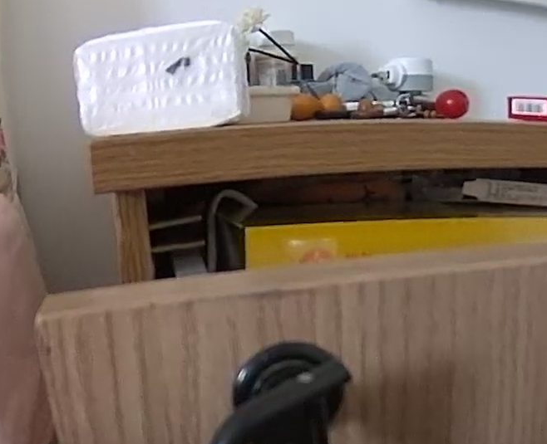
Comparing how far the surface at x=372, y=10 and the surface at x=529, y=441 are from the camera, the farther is the surface at x=372, y=10.
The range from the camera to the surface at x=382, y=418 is one hundred thirteen millimetres.
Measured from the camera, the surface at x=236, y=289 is one hundred nine millimetres away.
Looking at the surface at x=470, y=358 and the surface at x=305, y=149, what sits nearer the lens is the surface at x=470, y=358.
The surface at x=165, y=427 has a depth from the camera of one hundred six millimetres.
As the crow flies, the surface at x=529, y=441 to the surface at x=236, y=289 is seventy-four millimetres.
